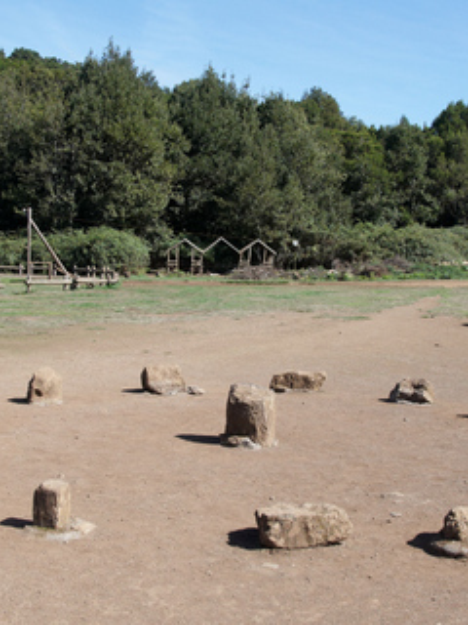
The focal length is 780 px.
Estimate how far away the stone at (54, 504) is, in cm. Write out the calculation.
Edge pixels: (52, 478), (52, 530)
True size ~ 37.6 cm
Apparent size = 530 - 478 = 52 px
Distance from the camera = focal length * true size / apparent size = 780 * 37.6 / 52 = 564.0 cm
